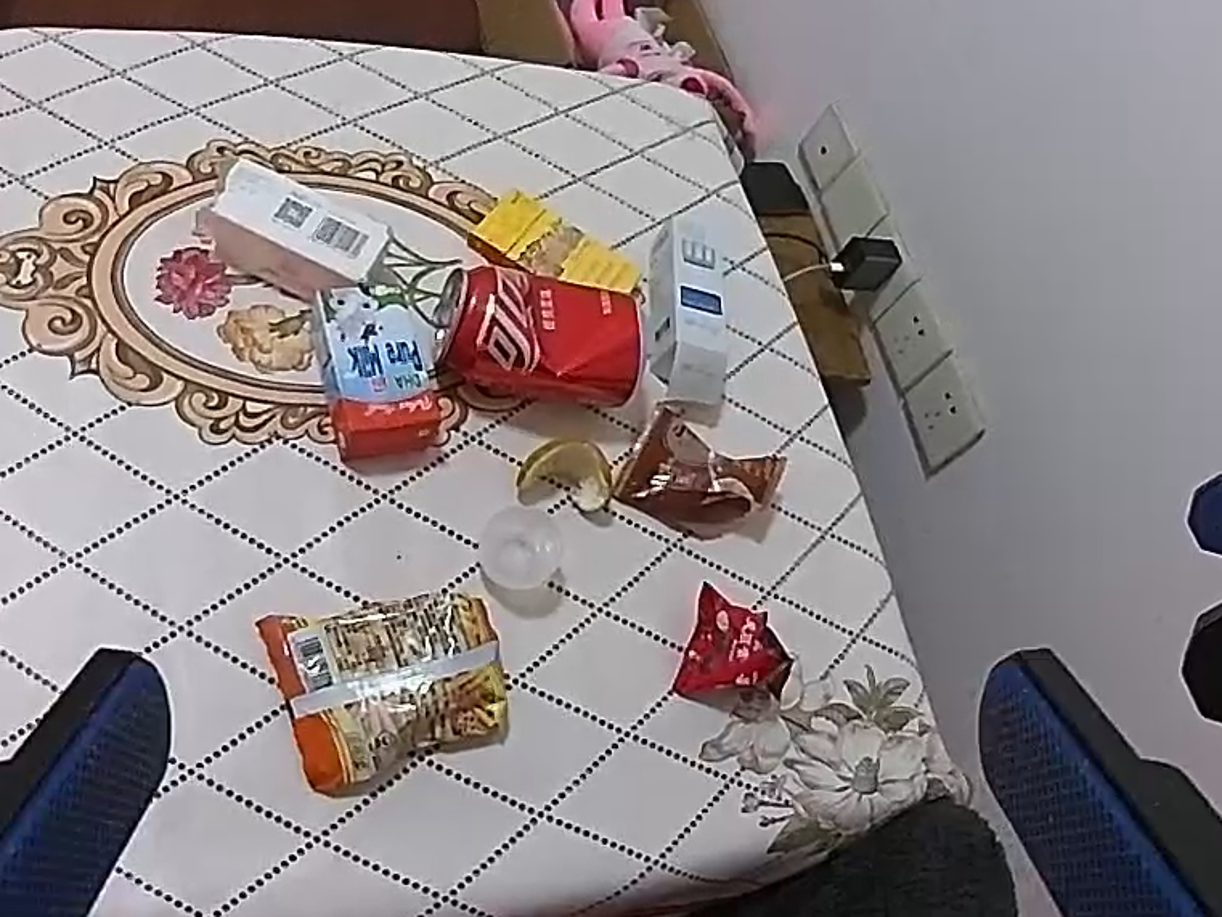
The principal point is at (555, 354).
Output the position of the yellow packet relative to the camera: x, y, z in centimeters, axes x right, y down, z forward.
(-0.8, -7.9, 59.7)

